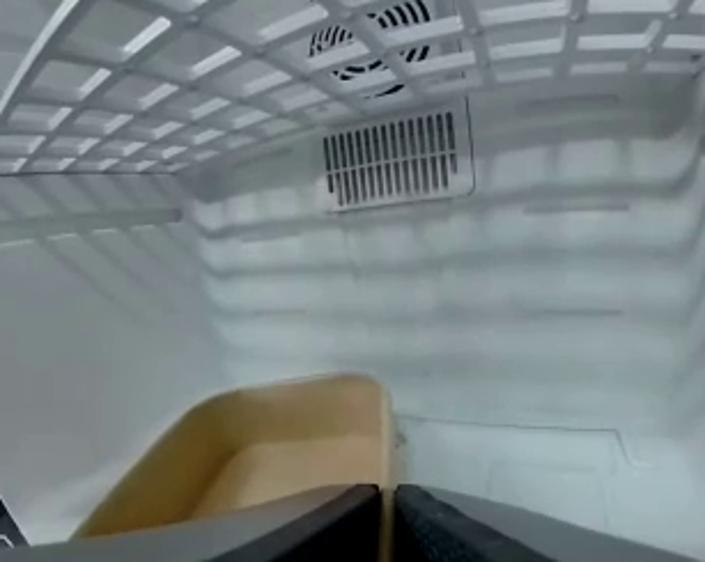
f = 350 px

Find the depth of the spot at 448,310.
7.9 inches
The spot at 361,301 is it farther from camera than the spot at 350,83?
Yes
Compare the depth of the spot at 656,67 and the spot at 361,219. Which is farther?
The spot at 361,219
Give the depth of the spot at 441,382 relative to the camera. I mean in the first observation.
8.3 inches
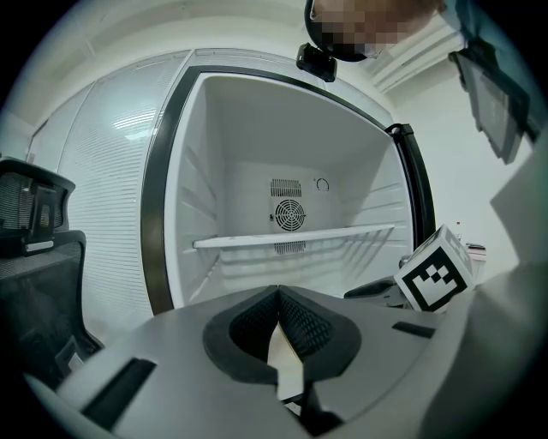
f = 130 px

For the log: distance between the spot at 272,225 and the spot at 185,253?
9.2 inches
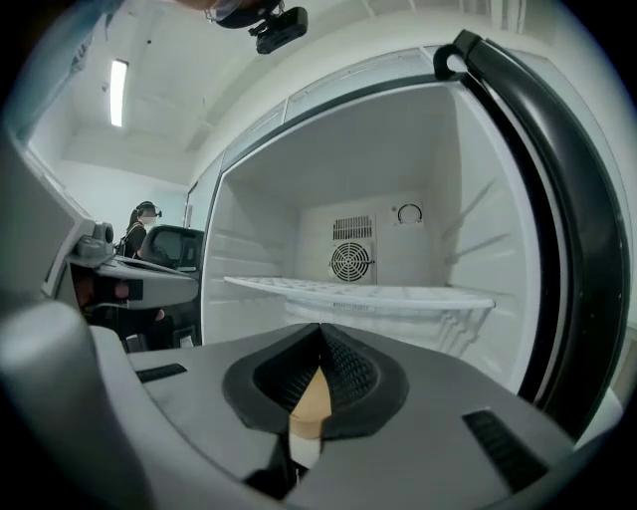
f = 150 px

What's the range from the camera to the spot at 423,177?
8.2 inches
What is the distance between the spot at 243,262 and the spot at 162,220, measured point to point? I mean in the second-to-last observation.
9.1 inches
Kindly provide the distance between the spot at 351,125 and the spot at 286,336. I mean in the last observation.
8.4 inches
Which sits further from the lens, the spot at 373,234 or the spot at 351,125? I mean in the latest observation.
The spot at 373,234
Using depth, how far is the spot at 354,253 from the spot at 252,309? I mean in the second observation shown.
13.9 inches
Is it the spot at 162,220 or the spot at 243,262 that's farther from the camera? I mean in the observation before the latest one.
The spot at 243,262
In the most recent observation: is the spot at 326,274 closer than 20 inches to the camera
Yes
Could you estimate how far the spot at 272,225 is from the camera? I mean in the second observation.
12.5 inches
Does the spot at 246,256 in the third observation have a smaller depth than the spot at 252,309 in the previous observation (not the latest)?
No
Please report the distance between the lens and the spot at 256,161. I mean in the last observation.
8.3 inches
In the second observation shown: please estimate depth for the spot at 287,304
3.5 inches
